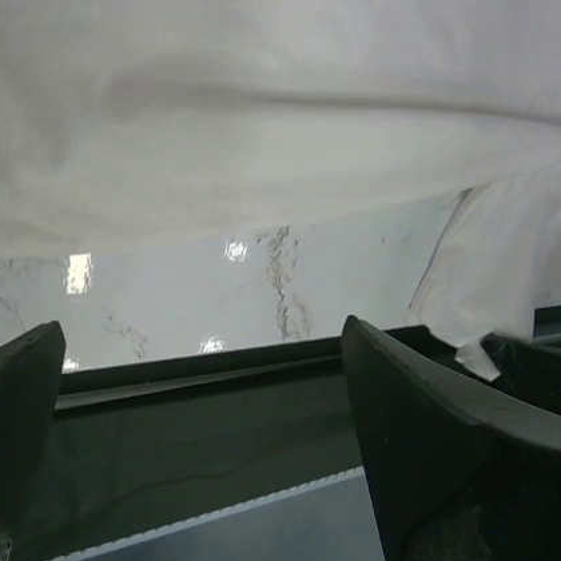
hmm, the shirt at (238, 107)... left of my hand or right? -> The lateral correction needed for the shirt at (238, 107) is to the right.
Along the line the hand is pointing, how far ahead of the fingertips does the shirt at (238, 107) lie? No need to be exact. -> The forward offset of the shirt at (238, 107) from the gripper's fingertips along the tool axis is 0.15 metres.
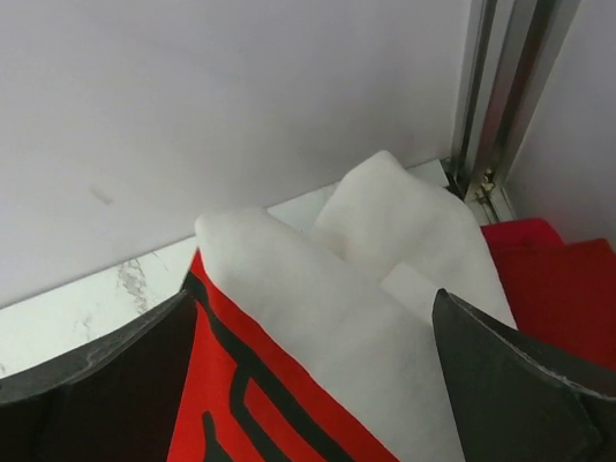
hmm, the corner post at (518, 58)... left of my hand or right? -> The lateral correction needed for the corner post at (518, 58) is to the right.
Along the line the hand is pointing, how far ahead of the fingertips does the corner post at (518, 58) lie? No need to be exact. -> The forward offset of the corner post at (518, 58) from the gripper's fingertips along the tool axis is 0.11 metres.
